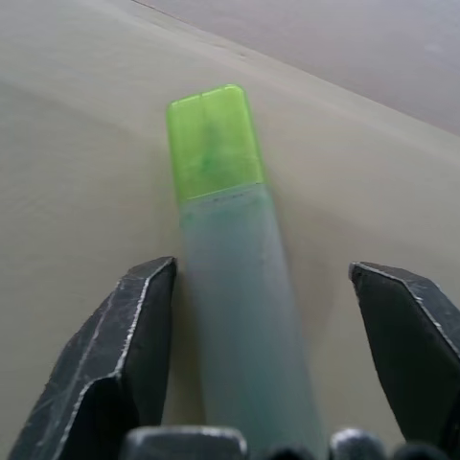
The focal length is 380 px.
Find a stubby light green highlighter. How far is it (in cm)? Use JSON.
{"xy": [256, 382], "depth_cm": 8.7}
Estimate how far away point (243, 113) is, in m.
0.11
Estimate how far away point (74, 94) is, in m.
0.12
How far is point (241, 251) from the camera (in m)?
0.10
